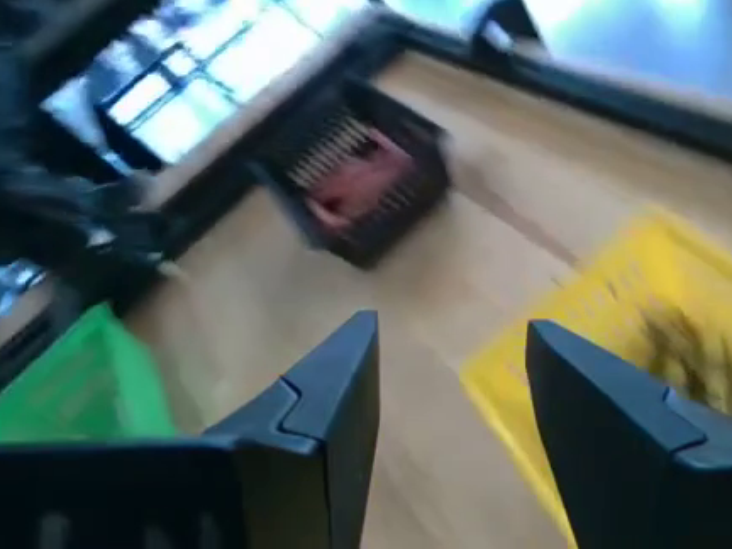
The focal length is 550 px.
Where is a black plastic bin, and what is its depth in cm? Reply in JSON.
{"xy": [327, 136], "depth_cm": 48.1}
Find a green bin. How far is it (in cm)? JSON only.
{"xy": [87, 393], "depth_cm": 43.6}
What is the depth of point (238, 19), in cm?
285.9
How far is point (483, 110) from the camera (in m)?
0.437
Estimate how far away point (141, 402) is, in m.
0.360
